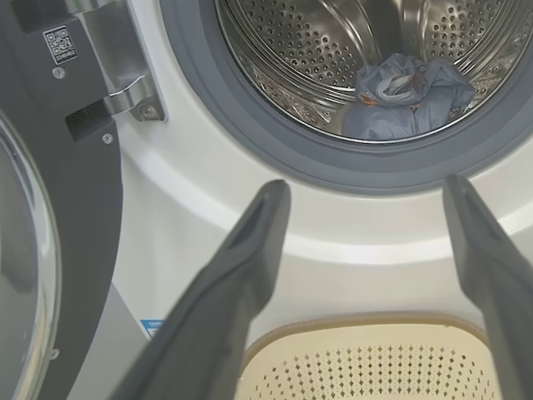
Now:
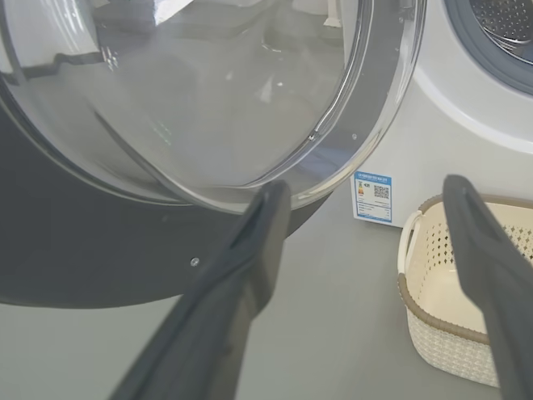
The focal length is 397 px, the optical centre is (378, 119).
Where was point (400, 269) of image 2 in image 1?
out of view
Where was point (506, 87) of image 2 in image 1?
[316, 190]
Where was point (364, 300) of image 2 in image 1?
out of view
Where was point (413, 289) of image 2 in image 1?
out of view
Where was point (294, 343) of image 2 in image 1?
out of view
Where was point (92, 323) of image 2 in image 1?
out of view
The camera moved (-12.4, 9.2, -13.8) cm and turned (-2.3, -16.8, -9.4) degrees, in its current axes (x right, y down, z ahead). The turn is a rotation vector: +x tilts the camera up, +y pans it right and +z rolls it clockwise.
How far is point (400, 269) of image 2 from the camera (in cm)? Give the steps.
In image 1: out of view, so can't triangulate
Estimated depth ≈ 47.4 cm
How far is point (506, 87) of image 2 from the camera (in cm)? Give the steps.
In image 1: (316, 190)
Lens distortion: small
Without the rotation = (316, 190) rotated by (2.3, 16.8, 9.4) degrees = (423, 172)
Parallax in y = 172 - 87 = 85 px
Pixels from centre = 172 - 119 = 53 px
Depth = (focal length × move down - pixels from centre × move ahead) / parallax = (397 × 9.2 - 53 × (-13.8)) / 85 = (3652.4 - (-731.4)) / 85 = 4383.8 / 85 = 51.6 cm
